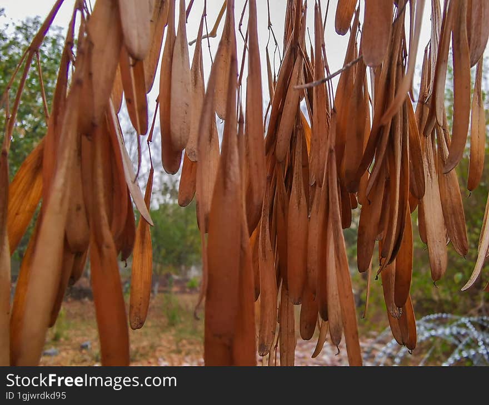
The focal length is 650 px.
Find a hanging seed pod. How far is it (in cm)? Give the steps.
Location: (141, 268)
Edge pixels: (136, 328), (151, 168)
Size in pixels = sqrt((151 - 136)^2 + (328 - 168)^2) = 161 px
Physical size: about 4.3 cm
Depth = focal length * physical size / size in pixels = 650 * 4.3 / 161 = 17.4 cm
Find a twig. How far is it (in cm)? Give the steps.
Location: (42, 89)
Edge pixels: (36, 50), (46, 124)
Size in pixels = sqrt((46 - 36)^2 + (124 - 50)^2) = 75 px
Physical size: about 1.8 cm
Depth = focal length * physical size / size in pixels = 650 * 1.8 / 75 = 15.6 cm
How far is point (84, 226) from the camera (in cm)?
13.1
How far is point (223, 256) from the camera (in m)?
0.12
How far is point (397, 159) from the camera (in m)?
0.15
